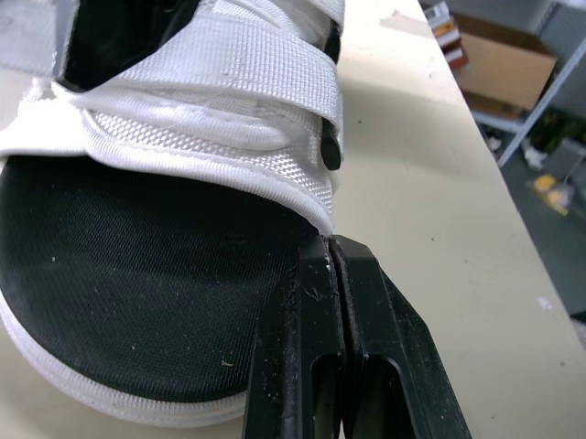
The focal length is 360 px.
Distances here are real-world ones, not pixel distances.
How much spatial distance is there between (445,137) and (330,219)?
0.179 meters

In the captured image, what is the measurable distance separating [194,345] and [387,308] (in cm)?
4.7

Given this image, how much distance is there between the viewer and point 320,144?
3.80 inches

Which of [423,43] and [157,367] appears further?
[423,43]

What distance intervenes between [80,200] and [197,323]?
46mm

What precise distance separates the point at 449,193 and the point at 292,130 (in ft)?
0.454

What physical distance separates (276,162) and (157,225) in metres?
0.037

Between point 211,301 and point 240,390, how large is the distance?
0.023 meters

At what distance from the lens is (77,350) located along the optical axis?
3.09 inches

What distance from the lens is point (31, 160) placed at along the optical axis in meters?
0.095

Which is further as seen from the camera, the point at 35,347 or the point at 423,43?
the point at 423,43

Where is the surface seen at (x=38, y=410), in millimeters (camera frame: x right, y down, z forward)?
(-59, 43, 81)

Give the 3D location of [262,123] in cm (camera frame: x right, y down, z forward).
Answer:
(-0.8, -2.3, 8.7)

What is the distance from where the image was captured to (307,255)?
0.079 m

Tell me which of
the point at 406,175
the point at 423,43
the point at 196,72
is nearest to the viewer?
the point at 196,72

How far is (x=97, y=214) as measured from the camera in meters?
0.095

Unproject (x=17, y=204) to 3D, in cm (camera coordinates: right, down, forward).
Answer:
(-7.1, -0.4, 9.0)

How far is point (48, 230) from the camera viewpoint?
0.090 m

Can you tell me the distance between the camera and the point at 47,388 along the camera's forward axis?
3.34 inches

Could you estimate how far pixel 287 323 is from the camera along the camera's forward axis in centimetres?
6.2

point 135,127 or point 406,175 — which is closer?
point 135,127

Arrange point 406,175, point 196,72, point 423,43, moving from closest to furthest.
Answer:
point 196,72 < point 406,175 < point 423,43

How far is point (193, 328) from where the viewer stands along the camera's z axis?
87mm
